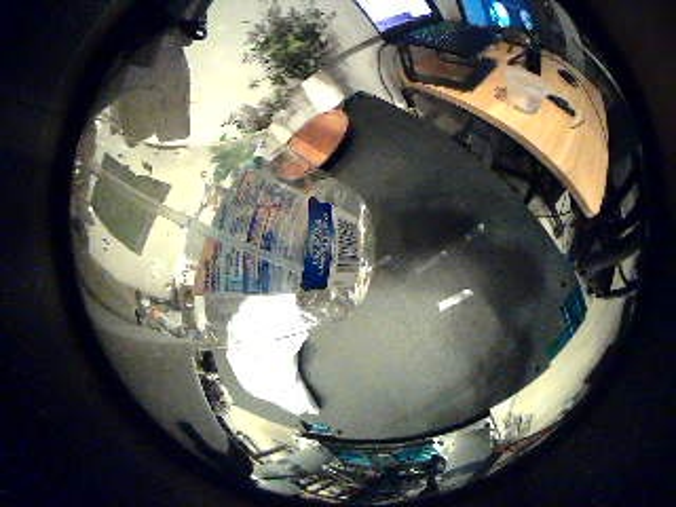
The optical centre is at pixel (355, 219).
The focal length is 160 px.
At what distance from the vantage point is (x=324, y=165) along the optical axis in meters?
0.41

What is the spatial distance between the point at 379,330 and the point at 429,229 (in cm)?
17.4

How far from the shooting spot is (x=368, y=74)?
516mm

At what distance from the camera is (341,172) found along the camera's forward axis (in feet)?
1.23

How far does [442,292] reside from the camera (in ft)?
0.62

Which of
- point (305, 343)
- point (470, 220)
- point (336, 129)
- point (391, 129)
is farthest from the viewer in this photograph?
point (336, 129)

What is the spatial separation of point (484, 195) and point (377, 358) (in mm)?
304

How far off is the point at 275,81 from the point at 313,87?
0.380 feet

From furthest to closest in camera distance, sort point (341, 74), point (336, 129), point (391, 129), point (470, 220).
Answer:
point (341, 74), point (336, 129), point (391, 129), point (470, 220)

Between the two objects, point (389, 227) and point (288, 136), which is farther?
point (288, 136)

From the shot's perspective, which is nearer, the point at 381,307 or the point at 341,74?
the point at 381,307

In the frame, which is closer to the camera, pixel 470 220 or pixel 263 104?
pixel 470 220

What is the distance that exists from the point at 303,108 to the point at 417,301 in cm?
69.7

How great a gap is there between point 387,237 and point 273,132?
0.50 metres

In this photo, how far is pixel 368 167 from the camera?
33.9 centimetres

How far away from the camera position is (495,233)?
18.5 centimetres

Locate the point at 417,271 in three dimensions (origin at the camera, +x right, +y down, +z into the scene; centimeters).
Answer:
(8.4, 8.5, 21.8)

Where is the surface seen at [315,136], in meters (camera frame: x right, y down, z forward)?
(-0.130, -0.228, 0.431)

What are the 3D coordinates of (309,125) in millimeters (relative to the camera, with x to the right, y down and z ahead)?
(-169, -295, 476)

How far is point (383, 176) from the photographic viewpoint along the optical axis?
1.027 ft

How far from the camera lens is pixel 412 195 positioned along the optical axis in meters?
0.27

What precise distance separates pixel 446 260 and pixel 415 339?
0.12 metres

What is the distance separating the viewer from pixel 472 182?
22.7 centimetres
